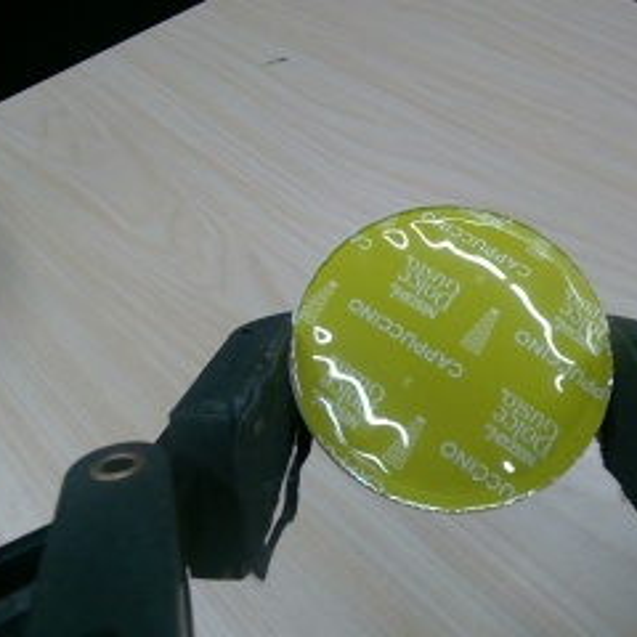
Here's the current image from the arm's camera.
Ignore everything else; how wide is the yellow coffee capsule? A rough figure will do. ~5 centimetres
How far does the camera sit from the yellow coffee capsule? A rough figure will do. ~9 centimetres
